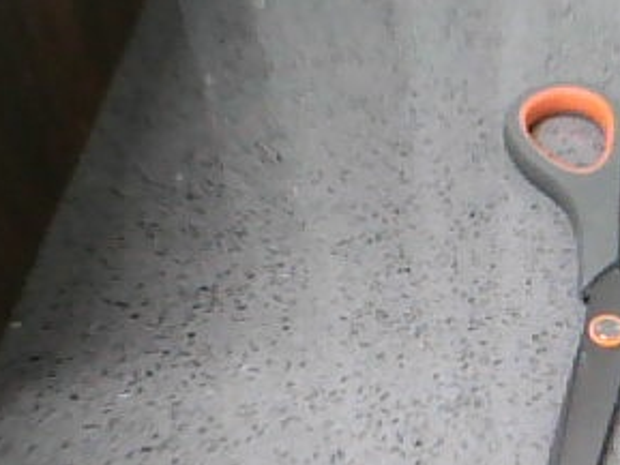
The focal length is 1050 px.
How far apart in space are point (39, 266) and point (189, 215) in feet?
0.158

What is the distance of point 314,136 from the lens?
36.5cm

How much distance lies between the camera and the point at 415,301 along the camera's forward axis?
308 mm

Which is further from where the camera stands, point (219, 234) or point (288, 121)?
point (288, 121)

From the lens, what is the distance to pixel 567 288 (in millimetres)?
304

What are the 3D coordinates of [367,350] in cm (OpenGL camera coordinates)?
(1.6, -3.4, -29.7)

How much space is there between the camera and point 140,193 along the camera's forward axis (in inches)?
13.90

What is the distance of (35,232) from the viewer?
0.332 metres

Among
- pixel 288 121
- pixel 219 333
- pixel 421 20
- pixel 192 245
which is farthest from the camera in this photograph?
pixel 421 20

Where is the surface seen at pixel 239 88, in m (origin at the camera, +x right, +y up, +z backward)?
(-0.025, 0.051, -0.387)

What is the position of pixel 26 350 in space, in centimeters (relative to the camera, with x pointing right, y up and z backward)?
(-8.1, -3.4, -31.0)

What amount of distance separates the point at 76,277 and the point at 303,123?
0.315 feet

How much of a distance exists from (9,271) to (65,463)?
64 millimetres

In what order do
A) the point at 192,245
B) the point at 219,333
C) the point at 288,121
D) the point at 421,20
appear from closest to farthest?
the point at 219,333 → the point at 192,245 → the point at 288,121 → the point at 421,20

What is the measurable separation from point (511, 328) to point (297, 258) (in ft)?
0.233

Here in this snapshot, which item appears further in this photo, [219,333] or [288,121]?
[288,121]

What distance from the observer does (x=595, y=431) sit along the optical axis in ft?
0.855

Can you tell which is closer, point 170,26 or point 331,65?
point 331,65

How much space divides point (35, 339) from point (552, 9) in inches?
8.89

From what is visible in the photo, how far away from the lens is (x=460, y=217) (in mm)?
330

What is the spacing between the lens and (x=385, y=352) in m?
0.295

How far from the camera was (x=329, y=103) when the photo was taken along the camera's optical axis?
1.235 ft

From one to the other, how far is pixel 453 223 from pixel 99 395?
118 millimetres
